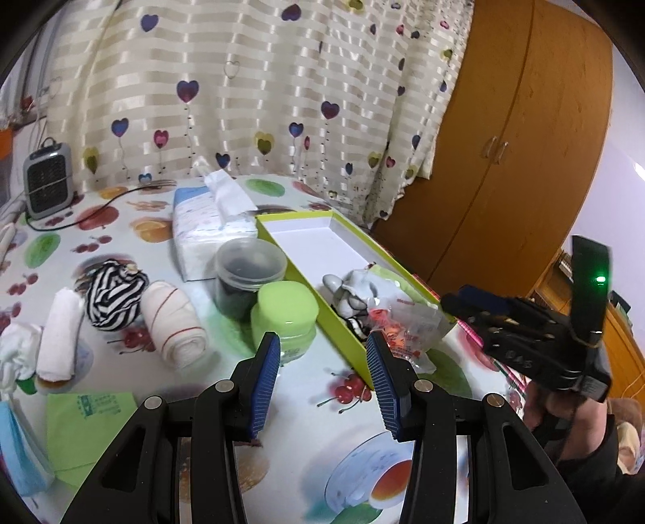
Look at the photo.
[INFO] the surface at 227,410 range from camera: 0.067 m
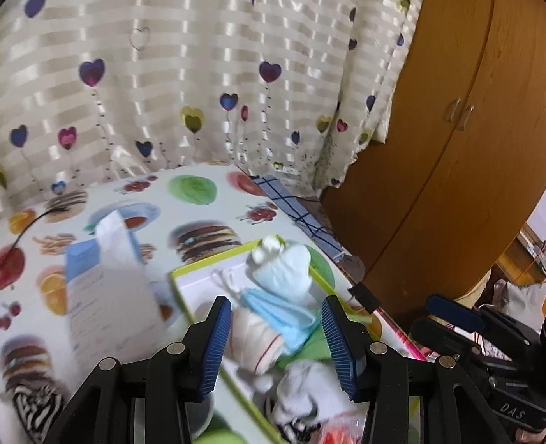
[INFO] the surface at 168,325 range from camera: 0.220 m
